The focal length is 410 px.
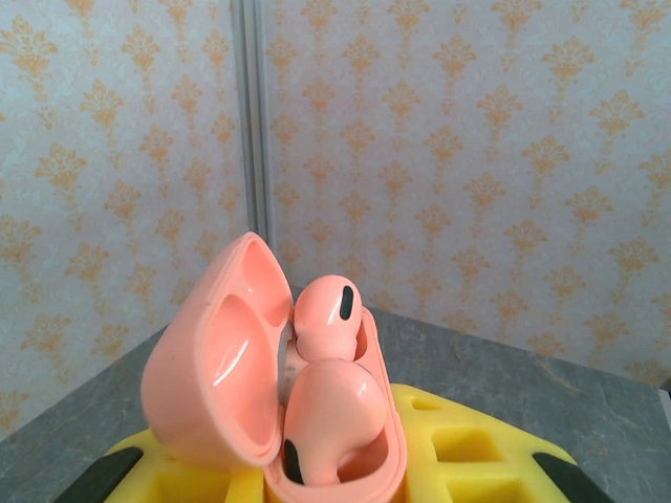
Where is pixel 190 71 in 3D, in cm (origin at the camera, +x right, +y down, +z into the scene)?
(-20.9, -27.0, 61.1)

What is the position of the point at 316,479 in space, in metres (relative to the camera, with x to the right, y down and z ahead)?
(-0.002, 0.034, 0.061)

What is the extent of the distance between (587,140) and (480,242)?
20.4 centimetres

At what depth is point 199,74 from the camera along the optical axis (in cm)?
62.7

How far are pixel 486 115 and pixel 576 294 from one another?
304mm

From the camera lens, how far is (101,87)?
0.49 meters

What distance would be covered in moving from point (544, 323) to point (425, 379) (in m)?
0.24

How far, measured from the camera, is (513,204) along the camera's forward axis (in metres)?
0.61

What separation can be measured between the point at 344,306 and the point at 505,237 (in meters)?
0.61

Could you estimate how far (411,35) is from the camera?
584mm

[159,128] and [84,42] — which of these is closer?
[84,42]

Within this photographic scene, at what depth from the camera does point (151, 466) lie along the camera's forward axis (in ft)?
0.20

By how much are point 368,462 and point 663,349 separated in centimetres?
73.3

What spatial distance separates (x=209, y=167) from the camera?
689mm

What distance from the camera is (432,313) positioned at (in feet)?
2.47

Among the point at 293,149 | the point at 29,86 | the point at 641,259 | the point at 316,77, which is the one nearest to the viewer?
the point at 29,86

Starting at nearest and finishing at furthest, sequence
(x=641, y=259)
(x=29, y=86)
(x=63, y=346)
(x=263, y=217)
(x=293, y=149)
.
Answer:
(x=29, y=86) < (x=63, y=346) < (x=641, y=259) < (x=293, y=149) < (x=263, y=217)

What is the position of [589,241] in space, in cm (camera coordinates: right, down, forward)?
(37.3, -1.6, 58.8)

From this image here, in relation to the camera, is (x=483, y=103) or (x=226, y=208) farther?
(x=226, y=208)

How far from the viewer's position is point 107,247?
0.55 m

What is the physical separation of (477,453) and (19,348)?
0.56 meters

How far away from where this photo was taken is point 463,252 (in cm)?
67.9

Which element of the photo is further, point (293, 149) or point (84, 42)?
point (293, 149)
